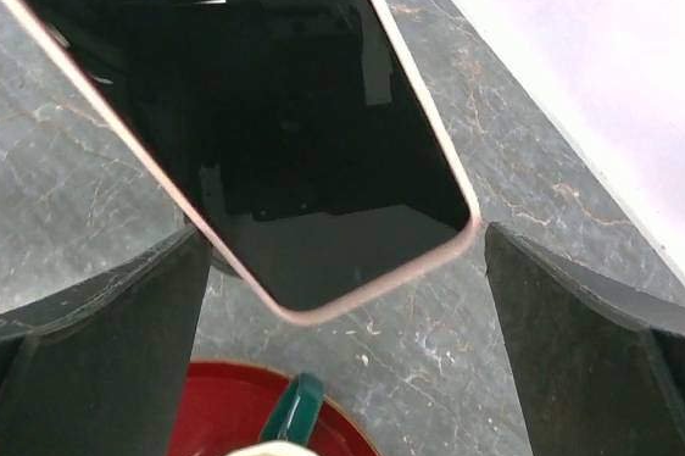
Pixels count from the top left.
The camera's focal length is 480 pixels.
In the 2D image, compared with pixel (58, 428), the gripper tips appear higher.
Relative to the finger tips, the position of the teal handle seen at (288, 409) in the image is lower.
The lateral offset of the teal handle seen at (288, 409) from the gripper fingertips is 33 millimetres to the left.
